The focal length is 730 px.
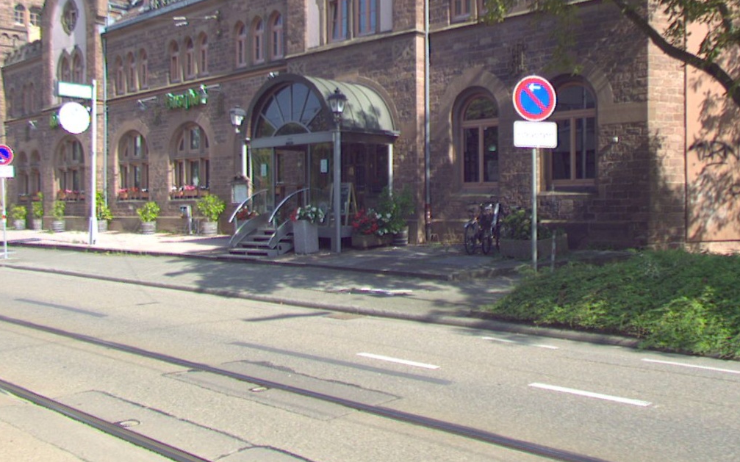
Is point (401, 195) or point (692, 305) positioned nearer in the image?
point (692, 305)

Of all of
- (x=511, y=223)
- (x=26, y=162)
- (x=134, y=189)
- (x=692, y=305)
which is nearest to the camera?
(x=692, y=305)

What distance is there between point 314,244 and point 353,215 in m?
1.60

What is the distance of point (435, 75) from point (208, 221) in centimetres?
1004

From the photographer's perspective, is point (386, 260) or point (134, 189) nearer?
point (386, 260)

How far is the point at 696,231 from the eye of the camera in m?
14.8

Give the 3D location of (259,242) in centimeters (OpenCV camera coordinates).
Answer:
(-278, 26, 1872)

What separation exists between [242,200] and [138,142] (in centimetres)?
1081

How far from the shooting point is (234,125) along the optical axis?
2419 cm

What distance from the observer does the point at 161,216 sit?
27421 mm

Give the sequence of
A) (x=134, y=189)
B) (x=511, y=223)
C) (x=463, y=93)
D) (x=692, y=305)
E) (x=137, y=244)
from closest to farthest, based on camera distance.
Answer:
1. (x=692, y=305)
2. (x=511, y=223)
3. (x=463, y=93)
4. (x=137, y=244)
5. (x=134, y=189)

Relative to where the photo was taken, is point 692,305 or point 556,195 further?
point 556,195

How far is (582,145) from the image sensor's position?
78.3ft

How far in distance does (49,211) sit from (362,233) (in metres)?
21.0

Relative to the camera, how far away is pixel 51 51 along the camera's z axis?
1291 inches

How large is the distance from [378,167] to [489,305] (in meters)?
9.47

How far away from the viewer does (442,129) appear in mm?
18092

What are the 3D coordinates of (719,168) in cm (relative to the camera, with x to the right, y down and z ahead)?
(732, -127, 1498)

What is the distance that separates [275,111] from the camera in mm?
19750

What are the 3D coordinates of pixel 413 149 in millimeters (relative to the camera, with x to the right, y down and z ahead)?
(1088, -1984, 18261)

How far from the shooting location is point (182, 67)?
26.4 m

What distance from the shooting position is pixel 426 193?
1837 centimetres

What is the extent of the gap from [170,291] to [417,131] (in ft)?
23.6
